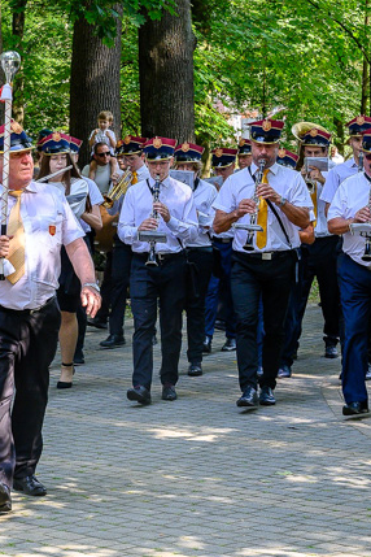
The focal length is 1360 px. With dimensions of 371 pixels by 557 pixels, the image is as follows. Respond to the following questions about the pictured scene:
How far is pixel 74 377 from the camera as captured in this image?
13269 millimetres

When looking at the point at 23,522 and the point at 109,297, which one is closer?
the point at 23,522

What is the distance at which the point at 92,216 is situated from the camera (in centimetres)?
1313

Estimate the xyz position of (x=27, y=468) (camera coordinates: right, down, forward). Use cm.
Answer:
(-96, 115, 834)

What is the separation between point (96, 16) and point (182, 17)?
407cm

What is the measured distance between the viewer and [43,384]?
8256 millimetres

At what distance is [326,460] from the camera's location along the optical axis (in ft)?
30.8

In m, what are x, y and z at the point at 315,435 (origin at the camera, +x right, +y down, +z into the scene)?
(0.97, 1.17, 10.31)

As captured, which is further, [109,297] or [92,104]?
[92,104]

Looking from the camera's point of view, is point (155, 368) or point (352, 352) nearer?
point (352, 352)

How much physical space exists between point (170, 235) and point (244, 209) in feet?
2.87

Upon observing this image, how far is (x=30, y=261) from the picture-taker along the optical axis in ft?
26.3

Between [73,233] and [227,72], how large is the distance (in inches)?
787

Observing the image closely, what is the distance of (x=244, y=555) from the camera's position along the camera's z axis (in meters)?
6.99

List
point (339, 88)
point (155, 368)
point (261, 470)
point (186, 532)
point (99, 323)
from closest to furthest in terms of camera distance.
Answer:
point (186, 532) → point (261, 470) → point (155, 368) → point (99, 323) → point (339, 88)

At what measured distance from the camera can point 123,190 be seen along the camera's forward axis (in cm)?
1540

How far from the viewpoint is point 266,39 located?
27118 mm

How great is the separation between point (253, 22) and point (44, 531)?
2112 centimetres

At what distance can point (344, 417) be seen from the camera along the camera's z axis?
11.0 meters

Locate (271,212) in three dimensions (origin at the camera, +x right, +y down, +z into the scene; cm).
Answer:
(73, -56, 1143)

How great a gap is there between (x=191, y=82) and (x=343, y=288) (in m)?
9.25

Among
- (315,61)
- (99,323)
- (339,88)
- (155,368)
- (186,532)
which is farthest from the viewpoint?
(339,88)

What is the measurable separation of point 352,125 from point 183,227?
77.5 inches
